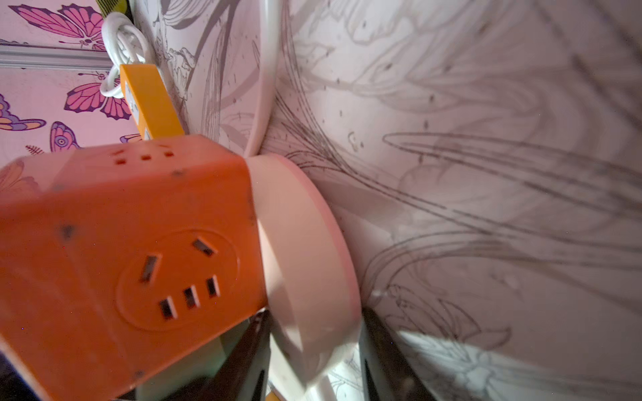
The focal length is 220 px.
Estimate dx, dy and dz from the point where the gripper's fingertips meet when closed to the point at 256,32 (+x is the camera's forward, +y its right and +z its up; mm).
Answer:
(11, -29, 123)

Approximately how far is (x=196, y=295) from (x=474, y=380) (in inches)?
3.50

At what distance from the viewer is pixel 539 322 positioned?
51 millimetres

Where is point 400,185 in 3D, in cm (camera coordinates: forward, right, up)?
(6.9, 2.6, 0.3)

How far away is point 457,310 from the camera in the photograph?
0.07 metres

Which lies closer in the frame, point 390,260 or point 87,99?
point 390,260

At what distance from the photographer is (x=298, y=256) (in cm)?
7.9

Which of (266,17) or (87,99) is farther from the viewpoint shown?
(87,99)

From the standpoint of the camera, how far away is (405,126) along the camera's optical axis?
0.206 feet

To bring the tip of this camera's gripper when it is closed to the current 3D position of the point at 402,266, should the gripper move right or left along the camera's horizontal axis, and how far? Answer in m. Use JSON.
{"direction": "right", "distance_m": 0.029}

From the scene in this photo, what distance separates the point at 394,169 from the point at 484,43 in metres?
0.03

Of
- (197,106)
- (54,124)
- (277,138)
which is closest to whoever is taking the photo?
(277,138)

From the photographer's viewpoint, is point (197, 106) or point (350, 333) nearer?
point (350, 333)

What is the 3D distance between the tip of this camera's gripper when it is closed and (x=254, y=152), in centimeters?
9.3

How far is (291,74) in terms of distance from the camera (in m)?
0.09

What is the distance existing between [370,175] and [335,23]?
0.154ft

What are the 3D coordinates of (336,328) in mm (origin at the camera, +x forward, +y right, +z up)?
(83, 8, -46)

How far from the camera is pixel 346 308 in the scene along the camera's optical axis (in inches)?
3.33

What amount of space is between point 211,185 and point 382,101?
0.06m

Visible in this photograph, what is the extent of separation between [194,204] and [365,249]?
0.202 feet

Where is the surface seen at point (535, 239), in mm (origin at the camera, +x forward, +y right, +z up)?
(48, 47, -8)

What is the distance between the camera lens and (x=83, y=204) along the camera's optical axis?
0.06 meters

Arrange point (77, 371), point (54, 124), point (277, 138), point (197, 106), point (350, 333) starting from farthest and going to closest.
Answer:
1. point (54, 124)
2. point (197, 106)
3. point (277, 138)
4. point (350, 333)
5. point (77, 371)

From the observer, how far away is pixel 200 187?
0.229ft

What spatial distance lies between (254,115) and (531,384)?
14.2cm

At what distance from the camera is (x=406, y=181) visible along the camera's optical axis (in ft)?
0.22

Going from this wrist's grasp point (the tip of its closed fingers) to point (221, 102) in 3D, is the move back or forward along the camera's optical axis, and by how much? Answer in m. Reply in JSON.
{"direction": "forward", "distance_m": 0.065}
